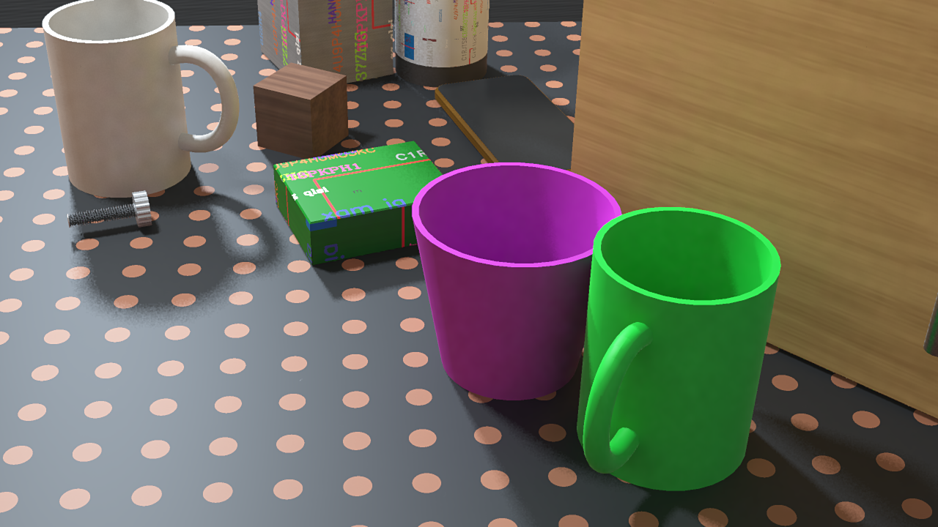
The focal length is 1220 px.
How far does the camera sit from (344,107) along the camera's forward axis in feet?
2.469

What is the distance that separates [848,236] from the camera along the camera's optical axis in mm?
531

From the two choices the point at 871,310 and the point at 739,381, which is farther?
the point at 871,310

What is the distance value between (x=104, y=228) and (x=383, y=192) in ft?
0.508

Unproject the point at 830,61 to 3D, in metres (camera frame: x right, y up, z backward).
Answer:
(0.149, 0.083, -0.504)

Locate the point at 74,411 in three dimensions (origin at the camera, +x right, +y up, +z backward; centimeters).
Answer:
(-17.2, -6.5, -53.3)

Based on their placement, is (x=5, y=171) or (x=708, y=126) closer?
(x=708, y=126)

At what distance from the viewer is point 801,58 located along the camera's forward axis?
0.512m

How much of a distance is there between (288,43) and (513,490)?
1.399 feet

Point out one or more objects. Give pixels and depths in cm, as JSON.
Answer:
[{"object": "mug", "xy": [128, 96], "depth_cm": 66.3}]

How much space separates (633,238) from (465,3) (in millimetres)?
341

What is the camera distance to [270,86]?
729mm

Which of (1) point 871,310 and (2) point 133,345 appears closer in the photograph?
(1) point 871,310

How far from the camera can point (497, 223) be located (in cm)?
57.7

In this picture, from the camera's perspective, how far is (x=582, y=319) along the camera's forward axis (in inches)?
20.91

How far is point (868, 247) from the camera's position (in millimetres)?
526

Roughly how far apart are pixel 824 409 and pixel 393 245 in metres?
0.237

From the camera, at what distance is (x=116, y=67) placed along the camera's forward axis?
2.139 ft
